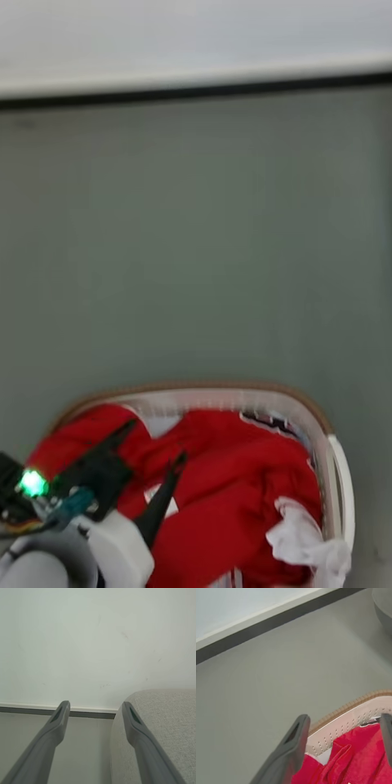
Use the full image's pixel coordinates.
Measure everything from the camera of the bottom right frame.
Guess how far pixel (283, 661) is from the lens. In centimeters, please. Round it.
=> Close to 57 centimeters.
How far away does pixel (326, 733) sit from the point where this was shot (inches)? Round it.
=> That's 12 inches.
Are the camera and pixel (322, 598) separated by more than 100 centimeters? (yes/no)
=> No
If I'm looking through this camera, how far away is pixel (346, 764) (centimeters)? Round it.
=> Roughly 28 centimeters from the viewpoint.
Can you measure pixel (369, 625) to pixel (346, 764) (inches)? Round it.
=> Roughly 20 inches in a straight line.
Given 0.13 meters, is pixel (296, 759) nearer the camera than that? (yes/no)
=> Yes
